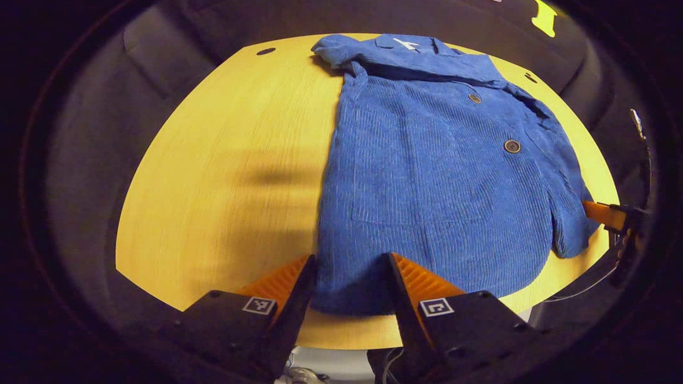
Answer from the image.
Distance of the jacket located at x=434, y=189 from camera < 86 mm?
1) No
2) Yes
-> 1
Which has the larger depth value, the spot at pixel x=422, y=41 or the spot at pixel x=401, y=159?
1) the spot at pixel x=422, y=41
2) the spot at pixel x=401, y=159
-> 1
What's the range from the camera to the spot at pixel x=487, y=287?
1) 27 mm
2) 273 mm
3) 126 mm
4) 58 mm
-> 3
